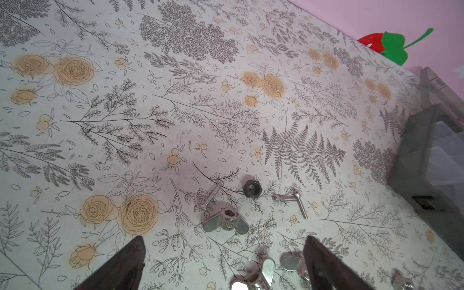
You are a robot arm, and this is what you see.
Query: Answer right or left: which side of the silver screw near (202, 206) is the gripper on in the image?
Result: right
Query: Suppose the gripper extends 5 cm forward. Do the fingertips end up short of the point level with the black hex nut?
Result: yes
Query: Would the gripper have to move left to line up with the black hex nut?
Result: no
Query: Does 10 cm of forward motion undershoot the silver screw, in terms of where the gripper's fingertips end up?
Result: no
